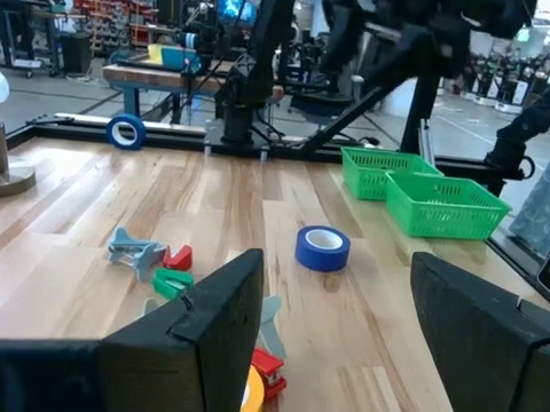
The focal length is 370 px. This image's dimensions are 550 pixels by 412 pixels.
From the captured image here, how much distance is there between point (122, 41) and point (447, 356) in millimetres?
4329

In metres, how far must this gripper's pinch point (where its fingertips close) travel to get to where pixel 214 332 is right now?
0.05

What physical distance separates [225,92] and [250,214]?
31.7 centimetres

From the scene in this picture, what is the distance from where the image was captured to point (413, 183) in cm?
59.4

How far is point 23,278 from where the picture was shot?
0.36 metres

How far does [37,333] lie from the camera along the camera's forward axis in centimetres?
30.0

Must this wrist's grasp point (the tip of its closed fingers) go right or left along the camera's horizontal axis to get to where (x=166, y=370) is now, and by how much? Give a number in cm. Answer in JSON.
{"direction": "left", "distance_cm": 3.3}

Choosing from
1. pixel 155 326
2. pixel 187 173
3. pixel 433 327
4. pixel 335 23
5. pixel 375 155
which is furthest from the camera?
pixel 375 155

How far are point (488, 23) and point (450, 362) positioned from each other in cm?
43.8

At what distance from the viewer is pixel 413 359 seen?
299mm

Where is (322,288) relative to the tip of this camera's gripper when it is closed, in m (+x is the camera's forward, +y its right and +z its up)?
(0.269, 0.030, -0.065)

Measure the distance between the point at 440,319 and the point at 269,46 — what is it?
2.108 feet

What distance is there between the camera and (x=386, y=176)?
1.898 ft

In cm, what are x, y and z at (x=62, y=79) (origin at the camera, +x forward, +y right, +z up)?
(388.7, -212.3, 127.2)

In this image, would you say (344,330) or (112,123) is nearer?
(344,330)

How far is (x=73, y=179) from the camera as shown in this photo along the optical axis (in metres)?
0.57

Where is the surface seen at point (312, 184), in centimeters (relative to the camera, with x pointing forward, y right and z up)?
(63.9, 6.5, 3.7)

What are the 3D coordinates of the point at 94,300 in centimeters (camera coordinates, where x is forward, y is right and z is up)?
(34.0, -15.9, -8.4)

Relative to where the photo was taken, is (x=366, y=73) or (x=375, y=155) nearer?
(x=366, y=73)

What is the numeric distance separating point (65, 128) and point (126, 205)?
0.34m

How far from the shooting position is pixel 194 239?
17.50 inches

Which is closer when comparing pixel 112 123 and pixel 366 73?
pixel 366 73

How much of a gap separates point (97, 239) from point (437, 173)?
522mm

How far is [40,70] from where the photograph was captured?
3884mm

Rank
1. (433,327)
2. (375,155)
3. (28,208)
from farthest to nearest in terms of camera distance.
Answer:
(375,155)
(28,208)
(433,327)

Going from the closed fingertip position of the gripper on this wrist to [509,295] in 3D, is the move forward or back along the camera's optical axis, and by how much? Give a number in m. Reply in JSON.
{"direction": "back", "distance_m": 0.036}

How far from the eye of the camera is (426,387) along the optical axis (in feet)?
0.90
